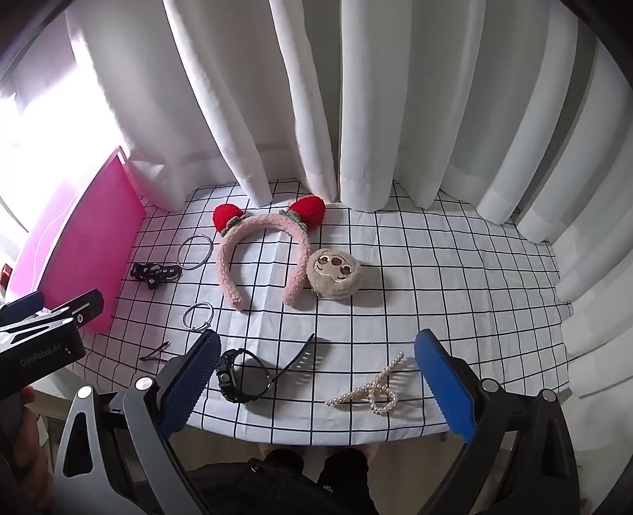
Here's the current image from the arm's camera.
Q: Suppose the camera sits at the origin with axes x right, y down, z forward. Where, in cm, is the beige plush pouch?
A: 1.9, 0.1, 31.4
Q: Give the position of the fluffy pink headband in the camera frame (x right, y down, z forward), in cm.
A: -1.7, -8.7, 37.2
